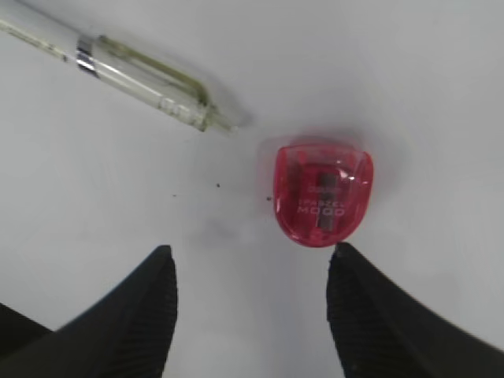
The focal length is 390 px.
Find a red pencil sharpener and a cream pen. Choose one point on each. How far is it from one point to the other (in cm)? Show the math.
Red pencil sharpener: at (323, 180), depth ≈ 14.6 cm
Cream pen: at (158, 84), depth ≈ 14.3 cm
Offset across the image ≈ 7.1 cm
Depth offset = 14.6 − 14.3 = 0.3 cm
Total distance = √(offset across the image² + depth offset²) = √(7.1² + 0.3²) = 7.1 cm
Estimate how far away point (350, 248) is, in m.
0.113
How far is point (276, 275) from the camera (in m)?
0.183
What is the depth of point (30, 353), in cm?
6.7
